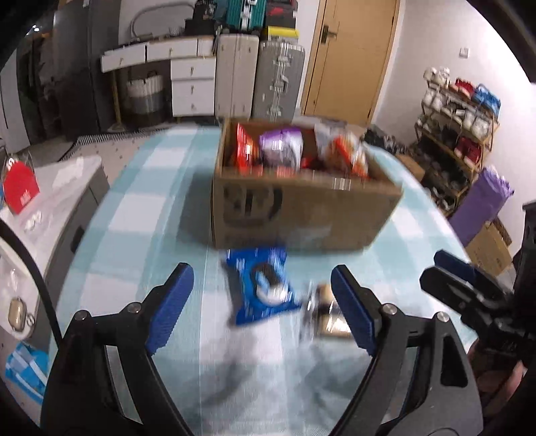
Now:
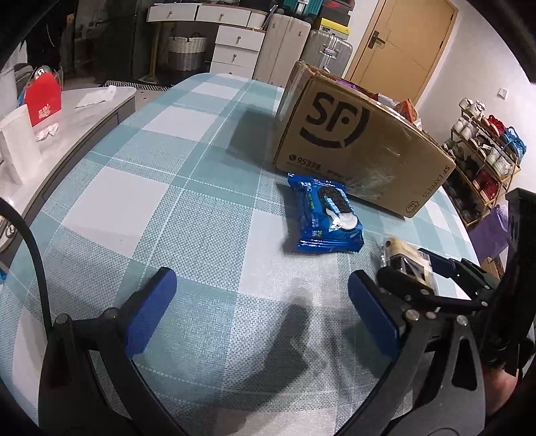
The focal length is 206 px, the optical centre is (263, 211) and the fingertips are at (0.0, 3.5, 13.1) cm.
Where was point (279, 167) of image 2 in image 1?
[220, 246]
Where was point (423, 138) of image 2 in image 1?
[350, 190]
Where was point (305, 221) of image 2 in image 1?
[242, 300]
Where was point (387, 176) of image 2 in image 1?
[322, 229]
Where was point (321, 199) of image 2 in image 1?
[252, 278]
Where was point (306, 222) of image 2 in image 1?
[242, 302]
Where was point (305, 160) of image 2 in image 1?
[239, 237]
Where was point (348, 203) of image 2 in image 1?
[280, 271]
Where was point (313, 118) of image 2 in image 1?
[229, 210]
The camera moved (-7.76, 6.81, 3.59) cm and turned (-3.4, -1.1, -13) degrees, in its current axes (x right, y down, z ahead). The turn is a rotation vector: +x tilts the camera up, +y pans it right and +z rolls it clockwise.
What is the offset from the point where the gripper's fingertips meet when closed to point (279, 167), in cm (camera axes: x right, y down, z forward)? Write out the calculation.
In image 1: (220, 246)
Lens distortion: small
With the camera's turn undone = (220, 246) rotated by (3.4, 1.1, 13) degrees = (219, 224)
Shift in x = 219 - 279 = -60 px
Pixels from centre = 219 - 263 = -44 px
Depth = (focal length * move right - pixels from centre * move ahead) / shift = (206 * (-7.76) - (-44) * 3.59) / (-60) = (-1598.56 - (-157.96)) / (-60) = -1440.6 / (-60) = 24.0 cm
Right of the camera = (x - centre x) * depth / focal length = (279 - 263) * 24.0 / 206 = 1.9 cm
Down from the camera = (y - centre y) * depth / focal length = (167 - 211) * 24.0 / 206 = -5.1 cm
From the fingertips = (right, down, depth) - fingertips = (1.9, -5.1, 24.0) - (0.0, 3.5, 13.1) = (1.9, -8.6, 10.9) cm
Between the fingers? no
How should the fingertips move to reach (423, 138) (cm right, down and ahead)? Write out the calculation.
In image 1: (350, 190)
Lens distortion: too large to triangulate
Estimated depth: about 17.3 cm
Right of the camera: about 18.5 cm
Down from the camera: about -8.5 cm
From the fingertips = (right, down, depth) - fingertips = (18.5, -8.5, 17.3) - (0.0, 3.5, 13.1) = (18.5, -12.0, 4.2) cm
Between the fingers? no
